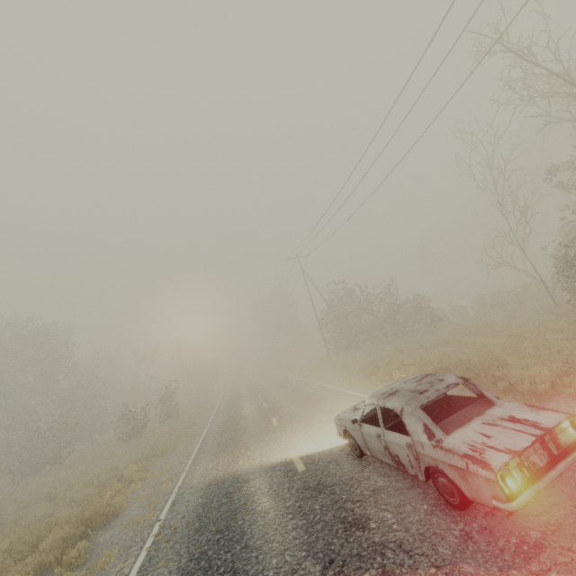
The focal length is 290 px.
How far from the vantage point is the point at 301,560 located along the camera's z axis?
4.02 metres

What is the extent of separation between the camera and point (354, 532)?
13.7 ft

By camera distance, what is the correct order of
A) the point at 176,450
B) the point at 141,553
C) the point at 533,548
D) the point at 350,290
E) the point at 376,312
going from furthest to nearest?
1. the point at 350,290
2. the point at 376,312
3. the point at 176,450
4. the point at 141,553
5. the point at 533,548

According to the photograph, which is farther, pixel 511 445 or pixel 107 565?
pixel 107 565

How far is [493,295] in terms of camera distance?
77.0ft

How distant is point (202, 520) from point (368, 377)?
1117cm

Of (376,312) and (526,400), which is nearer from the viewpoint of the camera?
(526,400)

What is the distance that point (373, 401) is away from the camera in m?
5.29

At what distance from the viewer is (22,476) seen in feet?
74.5

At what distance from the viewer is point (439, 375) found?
16.8 ft

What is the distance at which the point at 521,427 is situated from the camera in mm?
3691

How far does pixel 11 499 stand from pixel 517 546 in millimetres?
23351

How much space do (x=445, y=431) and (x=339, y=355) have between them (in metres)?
24.1

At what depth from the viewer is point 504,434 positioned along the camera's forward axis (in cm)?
365

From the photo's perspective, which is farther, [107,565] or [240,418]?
[240,418]

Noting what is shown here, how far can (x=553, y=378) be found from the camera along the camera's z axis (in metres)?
6.72

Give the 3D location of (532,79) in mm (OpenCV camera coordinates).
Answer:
(11295, -9631, 13312)

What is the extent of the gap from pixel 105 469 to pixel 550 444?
19853 mm

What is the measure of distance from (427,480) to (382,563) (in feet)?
4.35

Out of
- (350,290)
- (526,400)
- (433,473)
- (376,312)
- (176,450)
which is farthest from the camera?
(350,290)

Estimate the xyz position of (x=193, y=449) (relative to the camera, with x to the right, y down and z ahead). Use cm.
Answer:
(-445, 764, 1362)
